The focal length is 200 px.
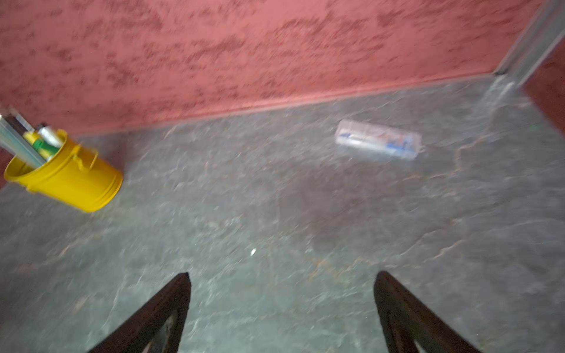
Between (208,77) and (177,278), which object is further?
(208,77)

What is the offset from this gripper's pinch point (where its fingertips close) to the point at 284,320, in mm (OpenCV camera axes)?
(6, 114, 142)

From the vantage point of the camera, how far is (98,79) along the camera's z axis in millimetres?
423

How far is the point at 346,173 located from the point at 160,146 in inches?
15.89

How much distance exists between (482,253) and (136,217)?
1.689 feet

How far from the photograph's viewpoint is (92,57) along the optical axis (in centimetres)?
38.5

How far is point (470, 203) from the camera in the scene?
0.263m

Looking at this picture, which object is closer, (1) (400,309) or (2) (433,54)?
(1) (400,309)

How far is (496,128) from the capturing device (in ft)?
1.013

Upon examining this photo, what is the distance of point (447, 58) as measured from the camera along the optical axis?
1.213 ft

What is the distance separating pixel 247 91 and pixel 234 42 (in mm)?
99

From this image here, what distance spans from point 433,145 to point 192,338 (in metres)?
0.430

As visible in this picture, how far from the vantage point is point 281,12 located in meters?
0.319

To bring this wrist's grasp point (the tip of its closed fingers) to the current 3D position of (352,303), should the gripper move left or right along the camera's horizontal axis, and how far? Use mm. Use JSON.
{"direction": "right", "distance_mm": 86}

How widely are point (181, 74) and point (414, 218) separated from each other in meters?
0.478

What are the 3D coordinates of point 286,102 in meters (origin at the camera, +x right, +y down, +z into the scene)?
(0.018, -0.147, 0.444)

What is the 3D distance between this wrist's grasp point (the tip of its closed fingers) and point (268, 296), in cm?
18.6

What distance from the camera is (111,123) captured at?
0.528 metres

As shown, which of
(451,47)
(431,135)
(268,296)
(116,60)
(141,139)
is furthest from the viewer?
(141,139)

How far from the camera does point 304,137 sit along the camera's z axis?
38.0 cm

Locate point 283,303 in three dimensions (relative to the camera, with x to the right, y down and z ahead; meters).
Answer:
(0.005, 0.151, 0.246)

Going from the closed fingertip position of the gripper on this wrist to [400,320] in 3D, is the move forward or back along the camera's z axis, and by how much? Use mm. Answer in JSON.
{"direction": "back", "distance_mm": 21}

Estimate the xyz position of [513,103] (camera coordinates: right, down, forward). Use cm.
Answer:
(38.7, -10.6, 32.6)

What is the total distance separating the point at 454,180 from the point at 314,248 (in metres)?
0.219

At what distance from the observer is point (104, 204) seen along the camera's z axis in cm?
38.5

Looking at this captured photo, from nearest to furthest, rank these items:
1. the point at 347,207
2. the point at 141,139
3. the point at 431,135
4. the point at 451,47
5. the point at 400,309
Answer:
the point at 400,309 → the point at 347,207 → the point at 431,135 → the point at 451,47 → the point at 141,139

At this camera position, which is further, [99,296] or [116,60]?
[116,60]
